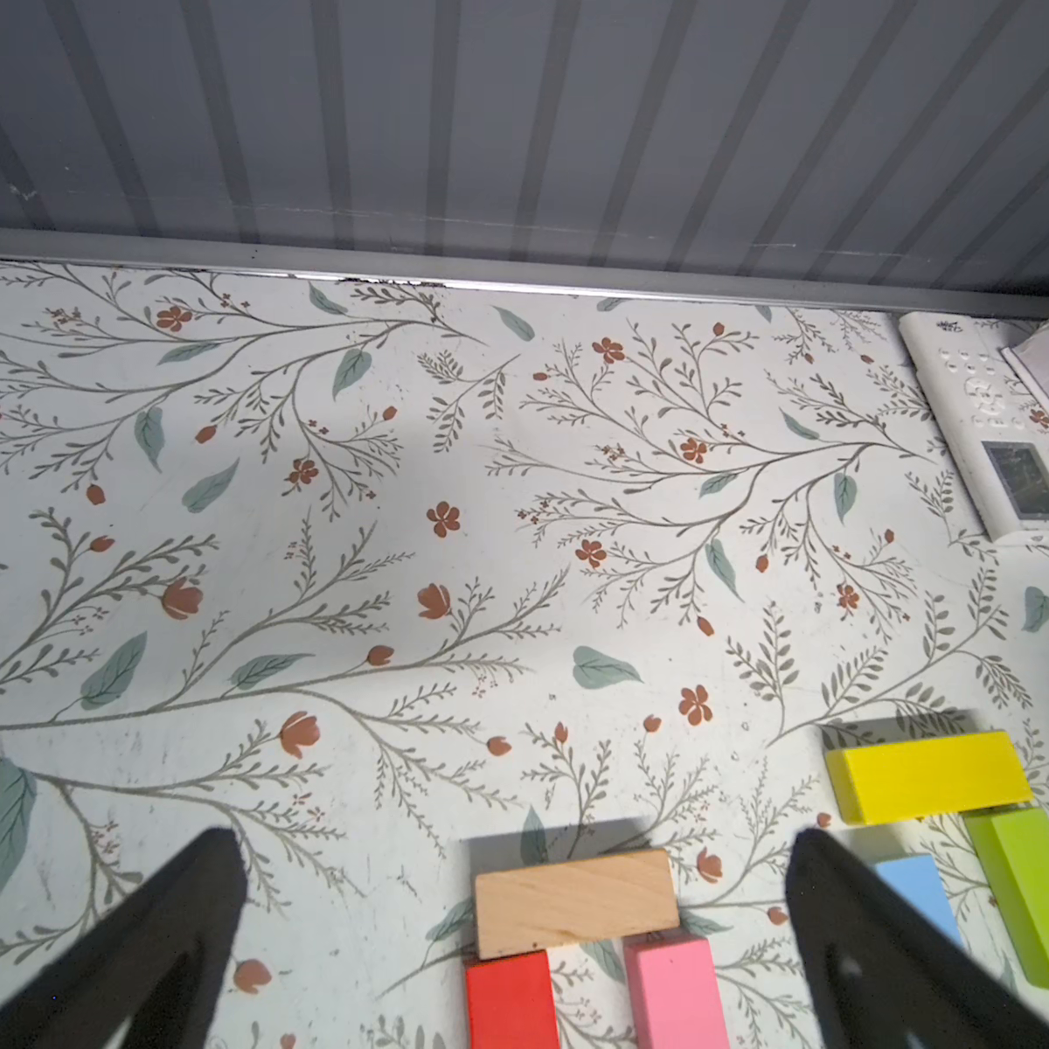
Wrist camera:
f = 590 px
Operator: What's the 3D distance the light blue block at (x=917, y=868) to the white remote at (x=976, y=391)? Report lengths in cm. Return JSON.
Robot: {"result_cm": 27.5}
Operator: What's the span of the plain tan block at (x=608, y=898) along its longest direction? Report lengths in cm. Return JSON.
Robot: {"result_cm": 7.5}
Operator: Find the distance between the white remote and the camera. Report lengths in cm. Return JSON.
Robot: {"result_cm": 36.8}
